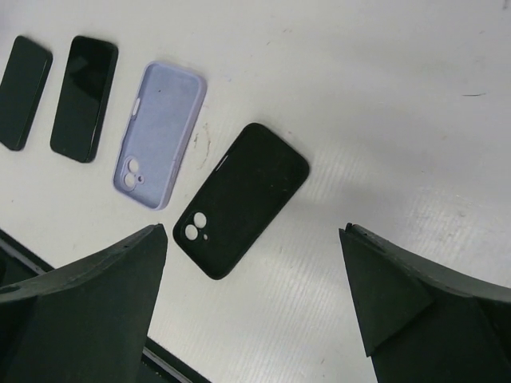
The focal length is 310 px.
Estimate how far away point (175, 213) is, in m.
0.335
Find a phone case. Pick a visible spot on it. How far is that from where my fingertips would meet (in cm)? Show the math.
Where the fingertips would meet: pixel (253, 230), depth ≈ 14.9 cm
Phone case: pixel (171, 95), depth ≈ 32.8 cm
Ahead = object depth - fingertip depth = 32.8 - 14.9 = 17.9 cm
Right of the fingertips ≈ -8.9 cm
Down from the fingertips ≈ -12.2 cm
Total distance = √(ahead² + right² + down²) = √(17.9² + (-8.9)² + (-12.2)²) = 23.4 cm
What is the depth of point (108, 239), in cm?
37.2
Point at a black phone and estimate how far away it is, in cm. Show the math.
Pixel: (29, 64)
Opposite edges: (3, 143), (35, 43)
Span in the image = √((35 - 3)² + (143 - 43)²) = 105 px
Physical span ≈ 14.5 cm
Depth = focal length · physical span / span in the image = 310 · 14.5 / 105 = 42.8 cm
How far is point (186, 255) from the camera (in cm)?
33.2
